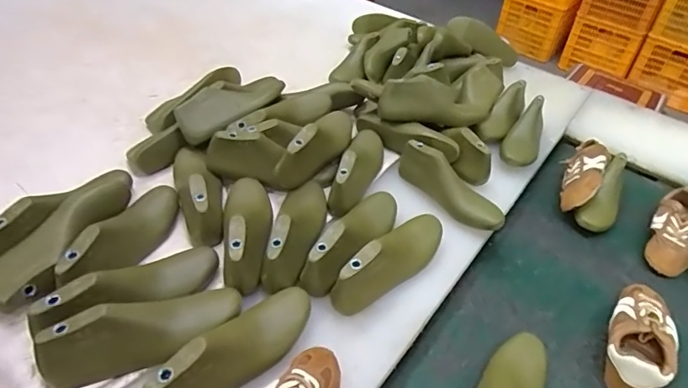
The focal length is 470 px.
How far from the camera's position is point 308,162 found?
804 millimetres

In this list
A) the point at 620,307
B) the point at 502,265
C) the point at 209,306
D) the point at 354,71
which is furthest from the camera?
the point at 354,71

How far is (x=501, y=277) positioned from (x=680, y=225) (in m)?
0.378

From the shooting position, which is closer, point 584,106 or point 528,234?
point 528,234

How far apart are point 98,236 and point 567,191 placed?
81.7 centimetres

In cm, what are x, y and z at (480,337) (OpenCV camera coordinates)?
(21.2, 22.0, 72.7)

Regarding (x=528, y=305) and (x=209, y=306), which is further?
(x=528, y=305)

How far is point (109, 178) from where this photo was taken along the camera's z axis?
0.783 m

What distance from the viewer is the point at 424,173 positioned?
856mm

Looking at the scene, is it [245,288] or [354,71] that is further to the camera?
[354,71]

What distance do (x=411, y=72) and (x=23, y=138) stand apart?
2.433 ft

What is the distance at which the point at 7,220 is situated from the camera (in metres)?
0.689

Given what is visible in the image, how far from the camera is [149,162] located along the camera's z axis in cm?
87.5

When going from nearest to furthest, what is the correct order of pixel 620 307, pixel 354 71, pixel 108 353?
1. pixel 108 353
2. pixel 620 307
3. pixel 354 71

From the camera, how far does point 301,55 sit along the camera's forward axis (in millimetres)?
1446

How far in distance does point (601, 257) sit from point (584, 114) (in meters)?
0.444

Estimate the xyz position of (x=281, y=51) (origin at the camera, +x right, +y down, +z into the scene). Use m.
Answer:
(-0.189, -0.439, 1.453)

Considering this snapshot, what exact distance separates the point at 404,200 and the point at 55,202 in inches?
21.88

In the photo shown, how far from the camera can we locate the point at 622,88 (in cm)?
169.2

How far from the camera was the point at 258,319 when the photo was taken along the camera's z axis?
2.077ft

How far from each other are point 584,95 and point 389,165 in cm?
64.0

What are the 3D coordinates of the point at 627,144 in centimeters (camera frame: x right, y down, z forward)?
(69.6, -12.1, 109.9)

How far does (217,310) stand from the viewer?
2.171ft
